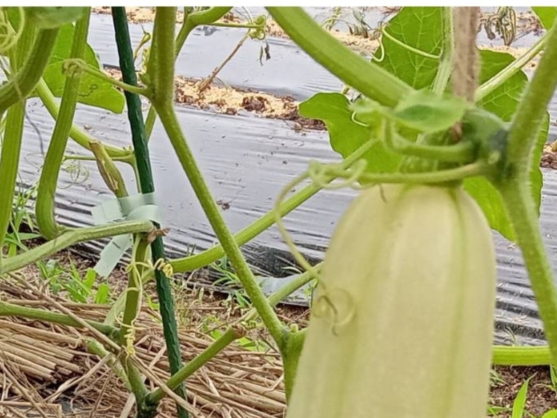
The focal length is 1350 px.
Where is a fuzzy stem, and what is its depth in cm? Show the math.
Position in the image: (60, 138)
Edges: (42, 234), (87, 8)
Apparent span = √((87 - 42)² + (234 - 8)²) = 230 px
True span ≈ 15.0 cm
Depth = focal length · true span / apparent span = 1350 · 15.0 / 230 = 88.0 cm
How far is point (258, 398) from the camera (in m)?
1.060
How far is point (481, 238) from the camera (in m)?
0.554
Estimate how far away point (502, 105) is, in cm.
83.3
